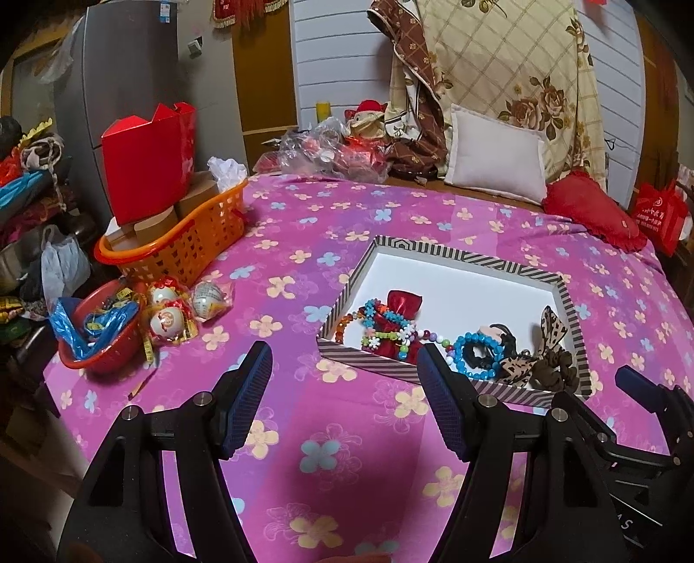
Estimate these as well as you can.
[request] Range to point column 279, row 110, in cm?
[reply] about 108.6cm
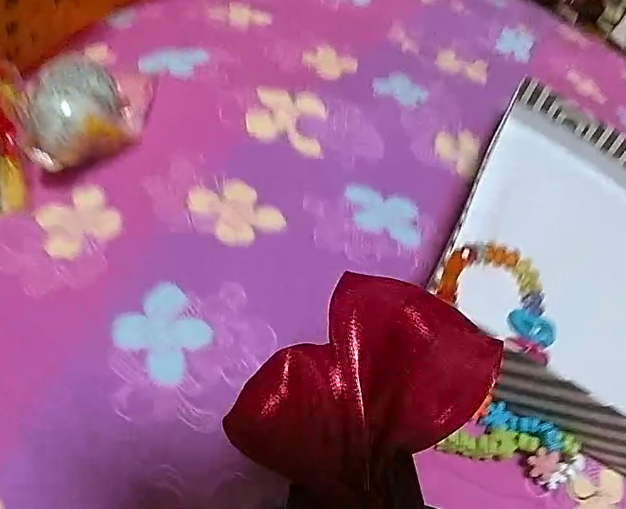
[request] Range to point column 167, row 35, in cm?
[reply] about 33.8cm
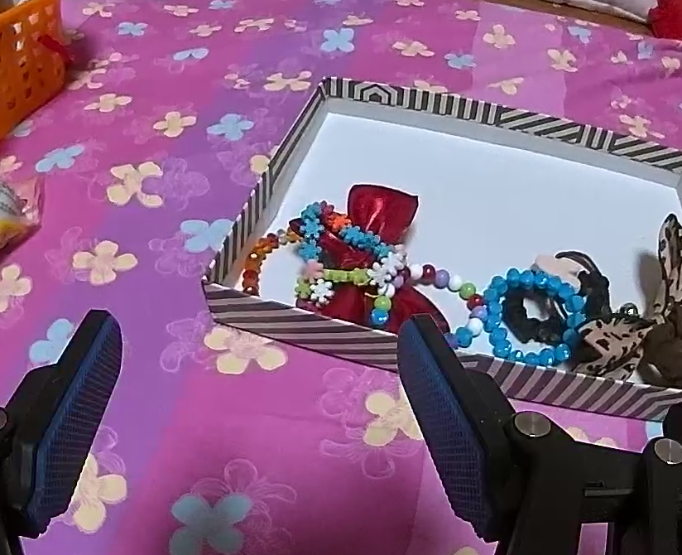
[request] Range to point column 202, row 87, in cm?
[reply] about 45.8cm
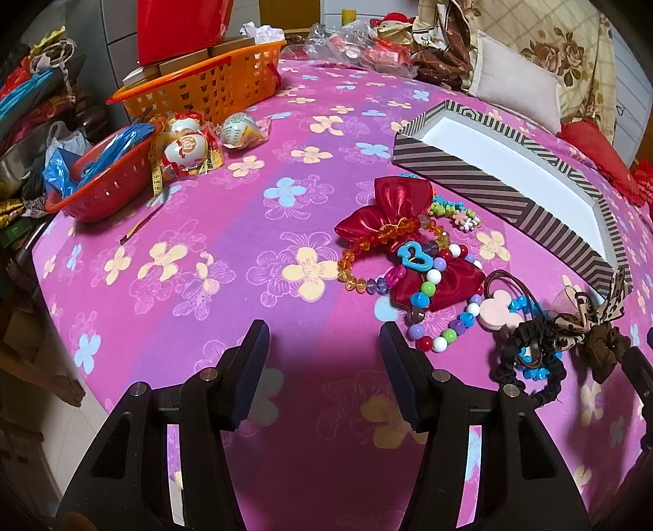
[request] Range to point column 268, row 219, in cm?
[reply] about 20.2cm
